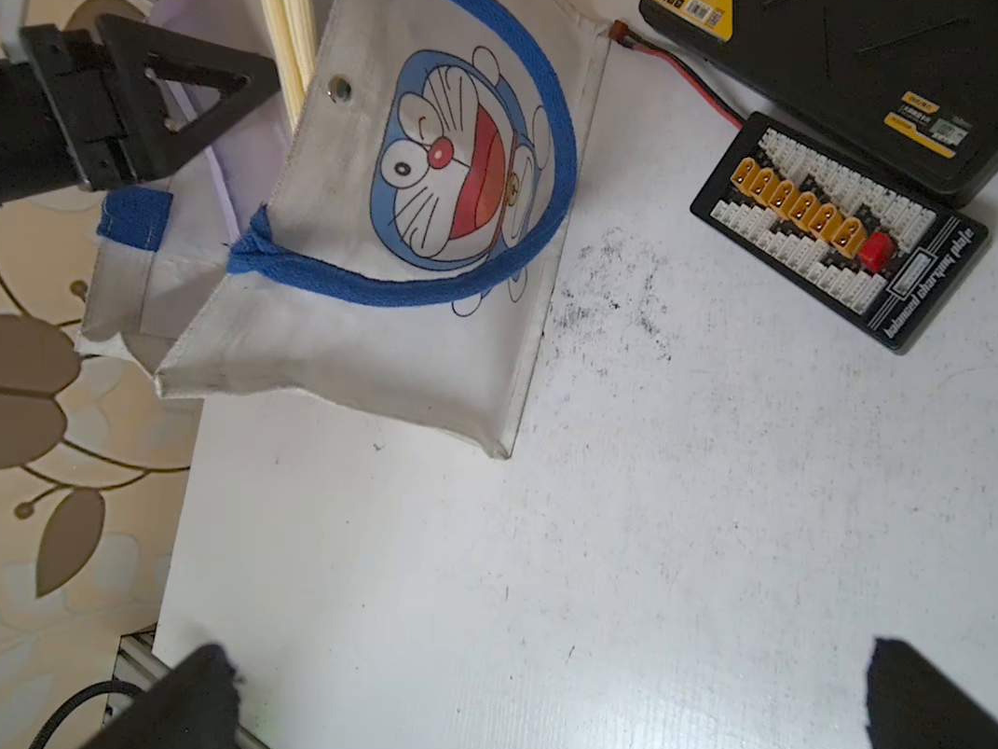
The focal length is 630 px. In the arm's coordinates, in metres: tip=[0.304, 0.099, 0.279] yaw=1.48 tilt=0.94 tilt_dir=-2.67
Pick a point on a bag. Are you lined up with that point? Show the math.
Bag: at (364, 370)
Going straight down, the gripper lands at: (872, 580)
Error right in the image ≈ -0.234 m
Error up in the image ≈ 0.103 m
Image right, in the arm's axes = (cos(yaw), sin(yaw)) = (cos(1.48), sin(1.48)) = (0.091, 0.996)
Image up, in the arm's axes = (-sin(yaw), cos(yaw)) = (-0.996, 0.091)
Move = error right * image right + error up * image up = -0.234 * (0.091, 0.996) + 0.103 * (-0.996, 0.091) = (-0.124, -0.224) m
Goal = tip + move = (0.304, 0.099) + (-0.124, -0.224) = (0.180, -0.125) m
Length of the move = sqrt((-0.124)^2 + (-0.224)^2) = 0.256 m
Lined up (within 0.02 m)? 0.256 >= 0.02, so no
